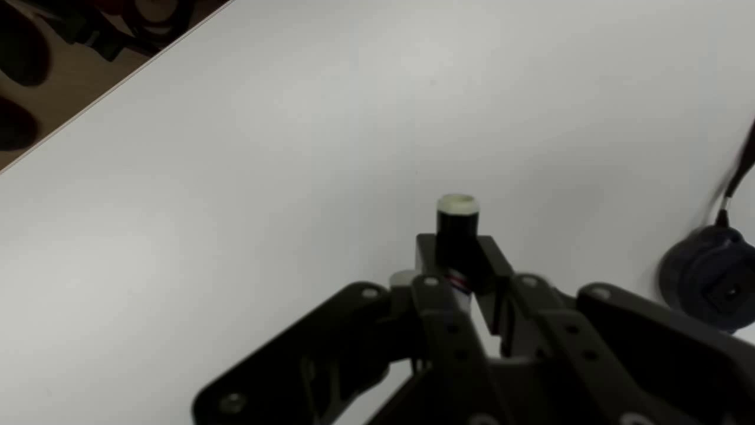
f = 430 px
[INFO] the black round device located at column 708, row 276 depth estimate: 0.278 meters.
